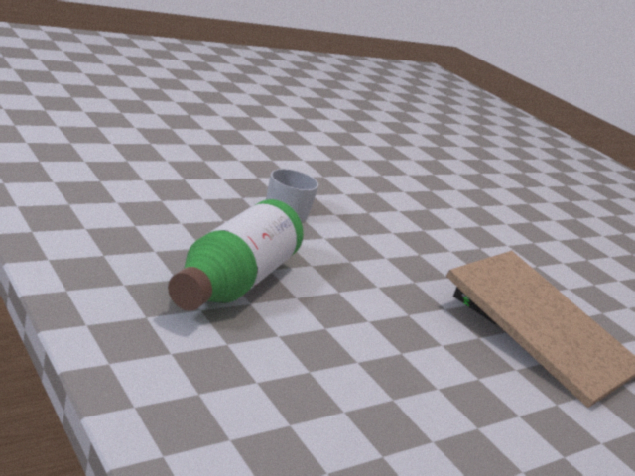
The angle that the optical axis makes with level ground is 26 degrees.
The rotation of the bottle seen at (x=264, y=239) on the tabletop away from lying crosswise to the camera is 66 degrees.
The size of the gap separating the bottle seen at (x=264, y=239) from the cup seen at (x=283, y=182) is 7.5 cm.
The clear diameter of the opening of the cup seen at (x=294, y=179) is 4.7 cm.
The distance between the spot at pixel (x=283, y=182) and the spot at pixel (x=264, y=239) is 19.3 cm.
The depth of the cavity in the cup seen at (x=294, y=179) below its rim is 3.3 cm.
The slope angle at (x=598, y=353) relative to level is 10 degrees.
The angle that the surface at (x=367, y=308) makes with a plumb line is 90 degrees.
